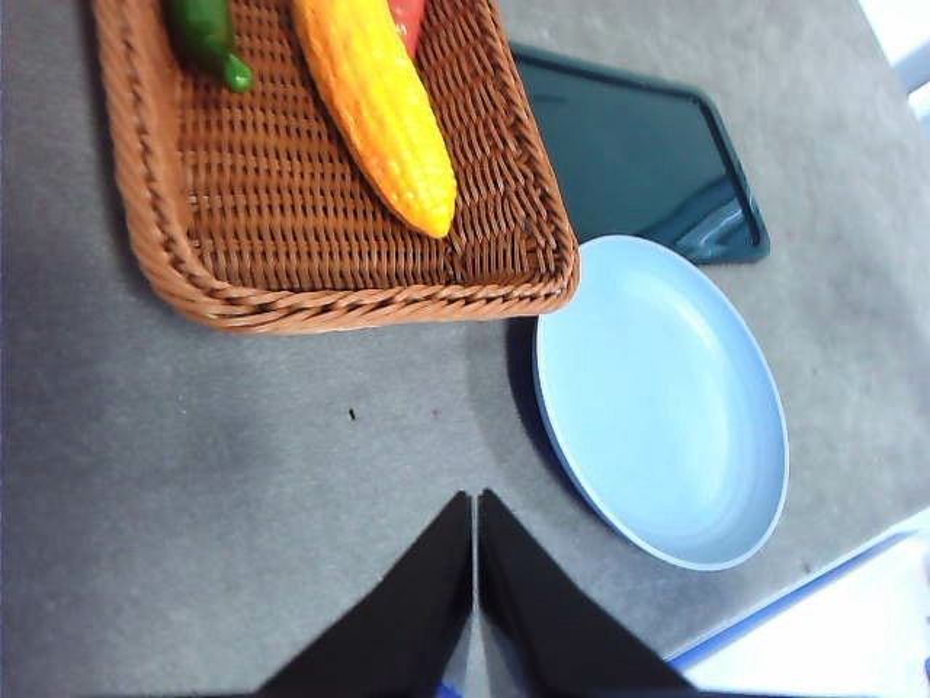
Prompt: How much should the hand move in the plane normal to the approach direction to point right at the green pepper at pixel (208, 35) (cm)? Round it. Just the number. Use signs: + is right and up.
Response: (-12, 10)

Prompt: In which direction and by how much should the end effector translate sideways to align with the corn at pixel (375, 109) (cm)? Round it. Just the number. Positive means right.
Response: -5

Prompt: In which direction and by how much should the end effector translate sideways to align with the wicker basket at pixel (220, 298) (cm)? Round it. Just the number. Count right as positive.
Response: -8

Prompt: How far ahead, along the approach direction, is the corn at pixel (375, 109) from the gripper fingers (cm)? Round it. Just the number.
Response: 22

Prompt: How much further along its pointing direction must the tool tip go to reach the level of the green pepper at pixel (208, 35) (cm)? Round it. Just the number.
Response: 21

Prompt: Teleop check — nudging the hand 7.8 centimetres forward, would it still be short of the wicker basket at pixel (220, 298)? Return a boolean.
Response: True

